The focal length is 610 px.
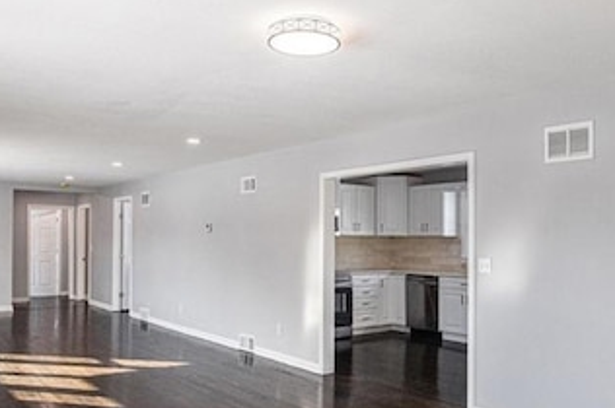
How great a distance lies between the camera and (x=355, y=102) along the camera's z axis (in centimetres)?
467

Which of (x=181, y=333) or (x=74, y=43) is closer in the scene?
(x=74, y=43)

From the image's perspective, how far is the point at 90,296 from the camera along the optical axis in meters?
12.8

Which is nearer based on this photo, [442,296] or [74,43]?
[74,43]

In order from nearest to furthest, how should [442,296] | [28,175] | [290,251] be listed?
1. [290,251]
2. [442,296]
3. [28,175]

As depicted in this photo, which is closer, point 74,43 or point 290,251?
point 74,43

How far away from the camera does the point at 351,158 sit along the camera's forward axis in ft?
19.8

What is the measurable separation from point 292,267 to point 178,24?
13.3 feet

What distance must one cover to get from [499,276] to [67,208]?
36.7 feet

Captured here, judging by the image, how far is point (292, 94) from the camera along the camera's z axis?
4.49m

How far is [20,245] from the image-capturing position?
1290 cm

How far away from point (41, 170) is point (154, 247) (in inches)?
79.4

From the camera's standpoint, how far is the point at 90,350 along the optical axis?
7693mm

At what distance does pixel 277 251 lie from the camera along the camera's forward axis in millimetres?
7057

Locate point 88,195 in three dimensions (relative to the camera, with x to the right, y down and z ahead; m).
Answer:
(-4.54, -0.15, 13.05)

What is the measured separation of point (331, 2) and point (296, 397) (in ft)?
12.1

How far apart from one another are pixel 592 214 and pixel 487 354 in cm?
135

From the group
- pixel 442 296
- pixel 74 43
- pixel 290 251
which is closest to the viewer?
pixel 74 43

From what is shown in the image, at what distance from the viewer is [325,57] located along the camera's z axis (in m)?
3.61

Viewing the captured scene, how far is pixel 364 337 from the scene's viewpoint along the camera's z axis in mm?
8602

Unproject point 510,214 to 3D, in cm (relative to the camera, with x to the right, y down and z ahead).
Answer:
(153, 9, 453)

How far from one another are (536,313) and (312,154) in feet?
10.0

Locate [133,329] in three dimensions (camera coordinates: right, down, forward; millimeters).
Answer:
(-2653, 1936, 9405)
